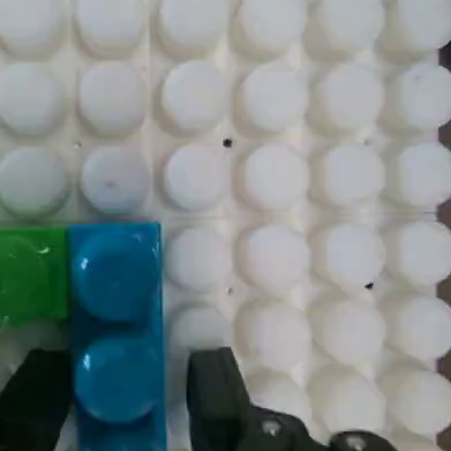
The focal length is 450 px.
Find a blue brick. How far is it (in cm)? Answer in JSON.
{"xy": [117, 351], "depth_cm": 13.2}
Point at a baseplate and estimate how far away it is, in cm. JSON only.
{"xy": [284, 120], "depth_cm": 17.5}
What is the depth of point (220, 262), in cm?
17.4
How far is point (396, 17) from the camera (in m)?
0.178
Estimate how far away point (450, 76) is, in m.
0.178
